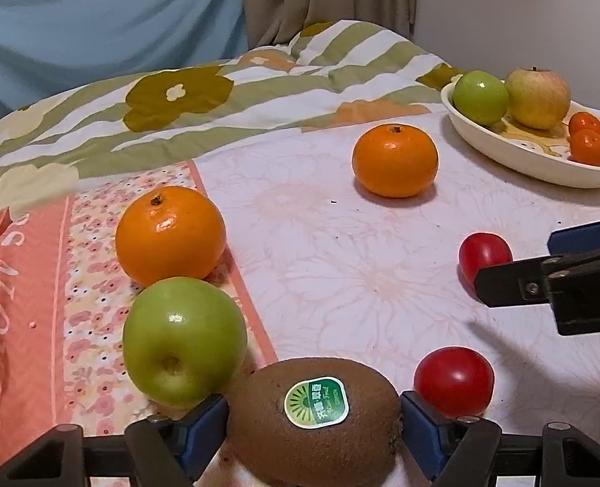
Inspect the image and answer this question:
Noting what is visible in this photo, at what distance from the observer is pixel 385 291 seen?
0.217 meters

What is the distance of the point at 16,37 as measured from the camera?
3.409ft

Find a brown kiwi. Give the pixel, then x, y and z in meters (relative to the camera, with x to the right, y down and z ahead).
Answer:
[314, 422], at (0.004, 0.055, 0.121)

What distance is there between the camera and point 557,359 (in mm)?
175

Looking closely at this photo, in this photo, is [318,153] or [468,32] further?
[468,32]

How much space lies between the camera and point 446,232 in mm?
254

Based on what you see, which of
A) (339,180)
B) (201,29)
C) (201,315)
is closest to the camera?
(201,315)

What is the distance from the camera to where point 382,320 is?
0.202 m

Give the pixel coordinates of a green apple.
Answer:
(184, 340)

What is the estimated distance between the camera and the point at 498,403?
0.160 meters

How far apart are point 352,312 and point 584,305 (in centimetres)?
12.1

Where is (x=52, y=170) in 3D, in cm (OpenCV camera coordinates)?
(-49.6, -16.4, 72.8)

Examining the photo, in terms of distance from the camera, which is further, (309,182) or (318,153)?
(318,153)

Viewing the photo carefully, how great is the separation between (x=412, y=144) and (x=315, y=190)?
7.6cm

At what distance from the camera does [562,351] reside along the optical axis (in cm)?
17.8

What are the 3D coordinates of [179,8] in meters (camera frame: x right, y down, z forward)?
(-0.422, -0.848, 1.268)

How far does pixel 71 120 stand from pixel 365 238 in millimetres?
949

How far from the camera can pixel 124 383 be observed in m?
0.180
